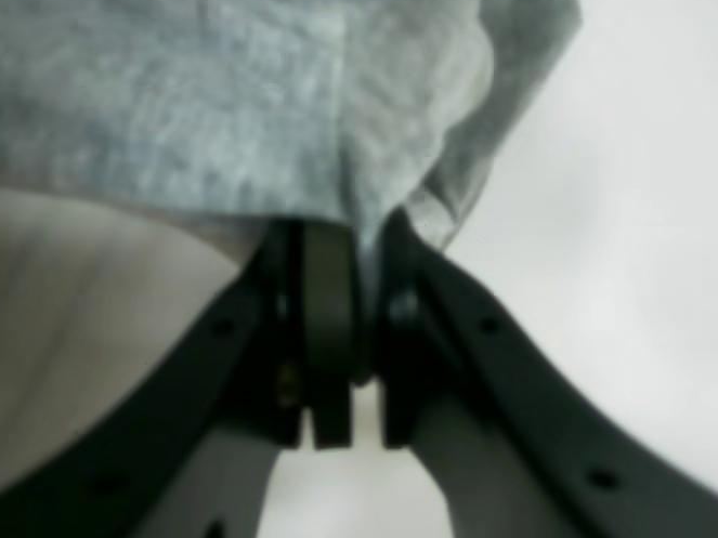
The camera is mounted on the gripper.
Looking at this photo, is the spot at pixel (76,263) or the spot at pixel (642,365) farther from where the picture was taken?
the spot at pixel (642,365)
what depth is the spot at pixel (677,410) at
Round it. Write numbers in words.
nineteen centimetres
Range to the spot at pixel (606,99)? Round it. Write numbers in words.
eighteen centimetres
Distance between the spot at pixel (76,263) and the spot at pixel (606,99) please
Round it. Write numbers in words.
sixteen centimetres
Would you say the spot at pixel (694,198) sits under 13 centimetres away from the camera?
no
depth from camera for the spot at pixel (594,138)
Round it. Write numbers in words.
eighteen centimetres
